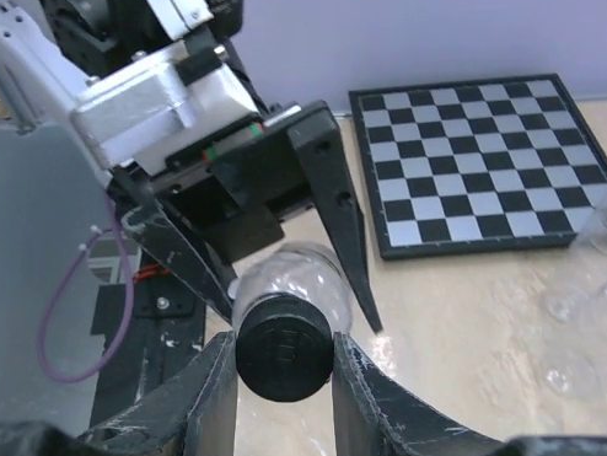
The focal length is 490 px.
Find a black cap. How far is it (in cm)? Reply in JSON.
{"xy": [285, 339], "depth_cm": 13.8}
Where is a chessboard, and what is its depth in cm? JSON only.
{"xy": [493, 164], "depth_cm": 62.5}
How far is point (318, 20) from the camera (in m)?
0.654
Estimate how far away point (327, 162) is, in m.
0.221
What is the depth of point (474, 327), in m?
0.522
